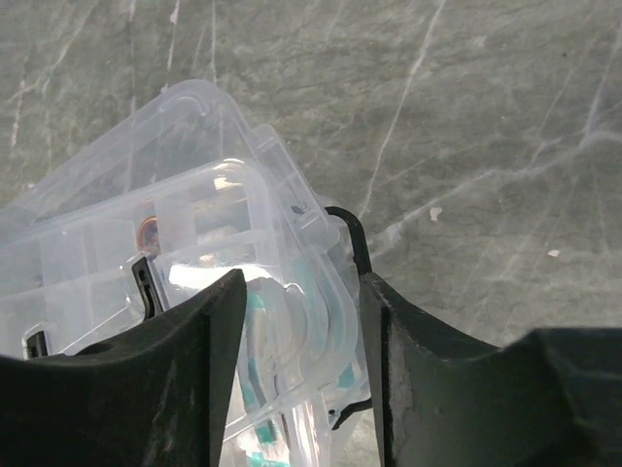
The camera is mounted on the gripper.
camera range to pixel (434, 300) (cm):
26.2
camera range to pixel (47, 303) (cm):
22.0
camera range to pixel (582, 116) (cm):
23.4
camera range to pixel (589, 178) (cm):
23.1
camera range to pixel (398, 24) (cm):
28.0
